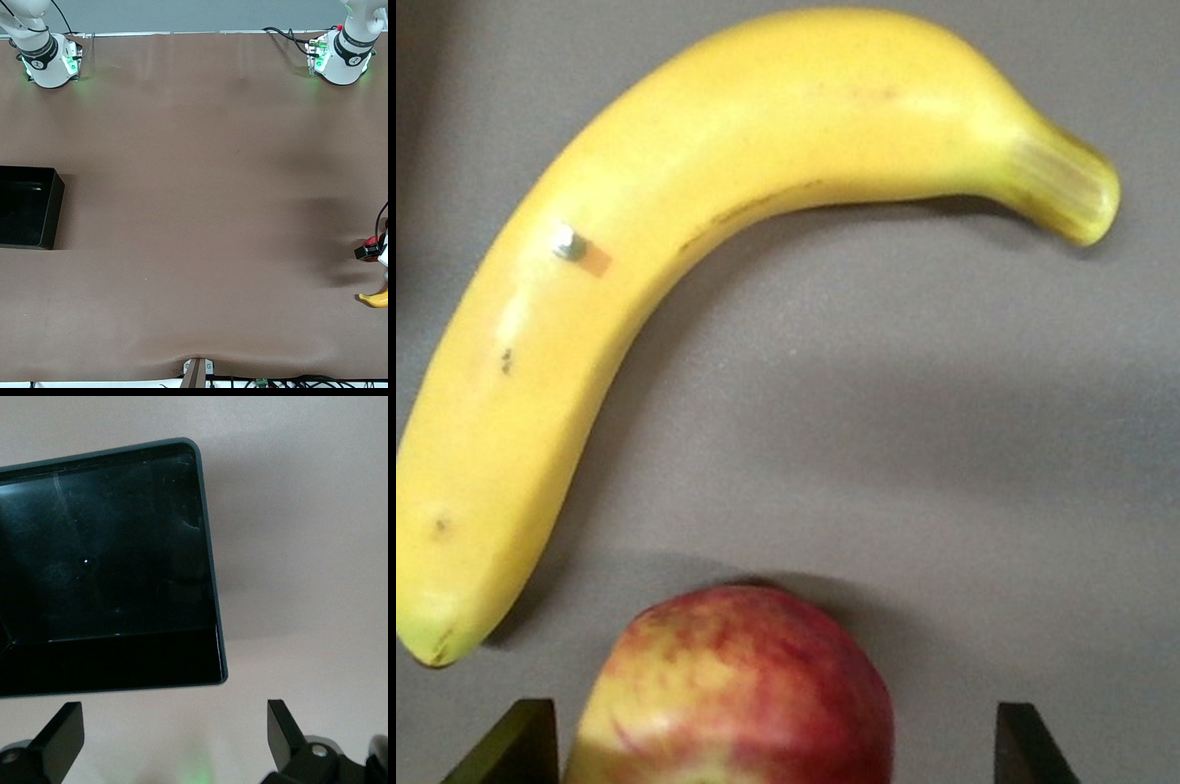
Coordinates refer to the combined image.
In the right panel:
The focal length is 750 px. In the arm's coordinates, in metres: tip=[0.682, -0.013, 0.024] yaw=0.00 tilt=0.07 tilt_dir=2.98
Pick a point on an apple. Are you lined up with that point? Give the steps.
Apple: pixel (727, 760)
Going straight down, the gripper lands at: (775, 742)
Error right in the picture ≈ -0.004 m
Error up in the picture ≈ 0.012 m (measured parallel to the ground, though from here the point appears below the landing spot)
Picture right, in the arm's axes = (cos(yaw), sin(yaw)) = (cos(0.00), sin(0.00)) = (1.000, 0.000)
Picture up, in the arm's axes = (-sin(yaw), cos(yaw)) = (0.000, 1.000)
Move = error right * picture right + error up * picture up = -0.004 * (1.000, 0.000) + 0.012 * (0.000, 1.000) = (-0.004, 0.012) m
New position = tip + move = (0.682, -0.013) + (-0.004, 0.012) = (0.678, -0.001) m
Distance to move = sqrt((-0.004)^2 + 0.012^2) = 0.013 m
Lined up (within 0.02 m)? 0.013 < 0.02, so yes
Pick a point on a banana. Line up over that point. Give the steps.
Banana: pixel (619, 220)
Going straight down, the gripper lands at: (775, 742)
Error right in the picture ≈ -0.027 m
Error up in the picture ≈ 0.111 m
Picture right, in the arm's axes = (cos(yaw), sin(yaw)) = (cos(0.00), sin(0.00)) = (1.000, 0.000)
Picture up, in the arm's axes = (-sin(yaw), cos(yaw)) = (0.000, 1.000)
Move = error right * picture right + error up * picture up = -0.027 * (1.000, 0.000) + 0.111 * (0.000, 1.000) = (-0.027, 0.111) m
New position = tip + move = (0.682, -0.013) + (-0.027, 0.111) = (0.655, 0.098) m
Distance to move = sqrt((-0.027)^2 + 0.111^2) = 0.114 m
Lined up before moving (within 0.02 m)? 0.114 >= 0.02, so no
